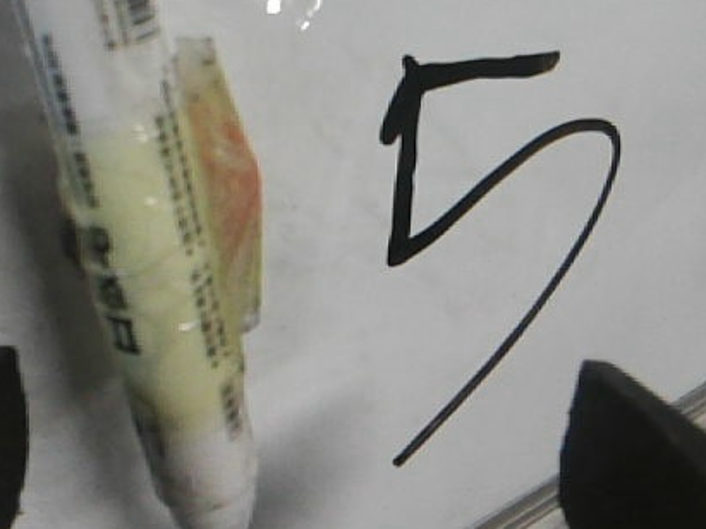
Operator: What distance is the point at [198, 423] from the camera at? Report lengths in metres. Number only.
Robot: 0.107
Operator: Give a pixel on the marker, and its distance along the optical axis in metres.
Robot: [160, 261], 0.094 m
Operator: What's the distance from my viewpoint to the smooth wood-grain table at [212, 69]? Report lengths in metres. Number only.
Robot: Not in view
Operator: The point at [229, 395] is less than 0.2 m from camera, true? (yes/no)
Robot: Yes
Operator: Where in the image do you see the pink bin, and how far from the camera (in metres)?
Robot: Not in frame
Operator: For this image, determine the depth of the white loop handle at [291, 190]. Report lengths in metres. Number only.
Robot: Not found
